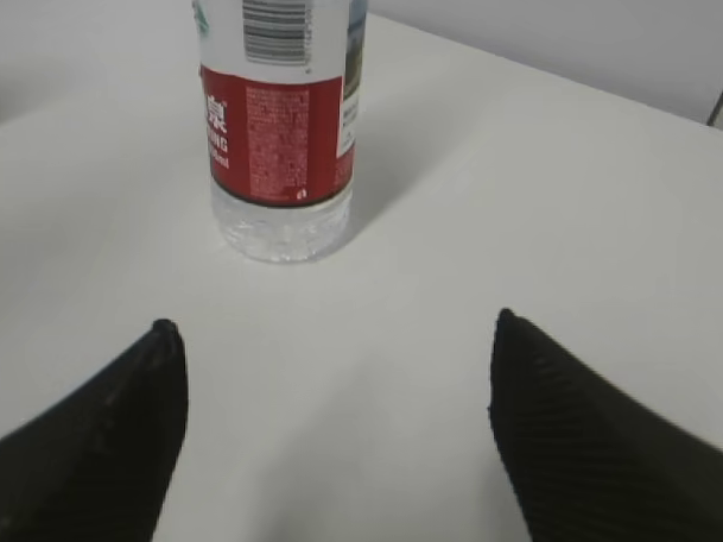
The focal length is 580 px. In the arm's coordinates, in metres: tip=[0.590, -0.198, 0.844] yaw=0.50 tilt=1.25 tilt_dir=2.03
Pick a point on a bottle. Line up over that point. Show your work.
Bottle: at (280, 33)
Going straight down, the gripper lands at: (302, 514)
Offset right in the image ~ -0.019 m
Offset up in the image ~ 0.109 m
Image right, in the arm's axes = (cos(yaw), sin(yaw)) = (cos(0.50), sin(0.50)) = (0.878, 0.479)
Image up, in the arm's axes = (-sin(yaw), cos(yaw)) = (-0.479, 0.878)
Move = offset right * image right + offset up * image up = -0.019 * (0.878, 0.479) + 0.109 * (-0.479, 0.878) = (-0.069, 0.087) m
New position = tip + move = (0.590, -0.198) + (-0.069, 0.087) = (0.521, -0.111) m
Distance to move = sqrt((-0.069)**2 + 0.087**2) = 0.111 m
Lined up before the move (within 0.02 m)? 0.111 >= 0.02, so no
